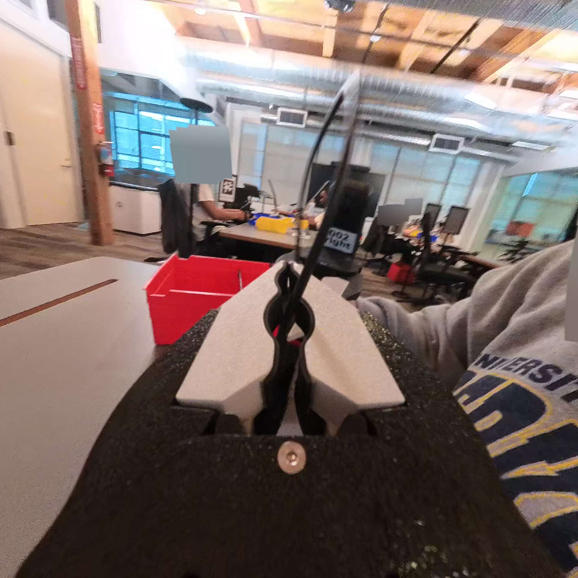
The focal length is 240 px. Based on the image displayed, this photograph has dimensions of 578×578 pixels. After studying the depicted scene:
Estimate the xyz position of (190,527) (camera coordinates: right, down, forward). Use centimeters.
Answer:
(-1.7, 4.0, 4.1)

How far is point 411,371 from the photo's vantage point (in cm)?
7.2

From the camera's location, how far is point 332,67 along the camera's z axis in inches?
149.03

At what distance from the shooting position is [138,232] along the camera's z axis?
13.543 feet

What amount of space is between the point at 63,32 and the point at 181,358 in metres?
5.953

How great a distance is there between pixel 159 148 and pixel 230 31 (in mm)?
2395

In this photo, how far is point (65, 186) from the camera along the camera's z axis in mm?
3977

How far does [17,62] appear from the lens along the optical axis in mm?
3049

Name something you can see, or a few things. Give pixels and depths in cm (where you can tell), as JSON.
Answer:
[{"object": "table", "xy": [62, 359], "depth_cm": 33.4}, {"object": "thin black USB cable", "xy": [312, 250]}, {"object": "red bin", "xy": [194, 297], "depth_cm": 36.4}]

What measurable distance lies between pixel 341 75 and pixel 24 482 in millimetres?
5156

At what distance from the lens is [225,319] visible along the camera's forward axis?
0.299 feet

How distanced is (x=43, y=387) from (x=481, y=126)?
650.8 cm

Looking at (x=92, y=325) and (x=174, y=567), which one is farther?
(x=92, y=325)

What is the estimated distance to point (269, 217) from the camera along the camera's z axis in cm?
230.7

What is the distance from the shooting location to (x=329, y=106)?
465.6 cm

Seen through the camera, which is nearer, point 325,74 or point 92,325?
point 92,325

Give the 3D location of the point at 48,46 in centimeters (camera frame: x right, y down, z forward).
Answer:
(-328.8, -330.9, 331.3)

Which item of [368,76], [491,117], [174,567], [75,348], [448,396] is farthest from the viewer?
[491,117]
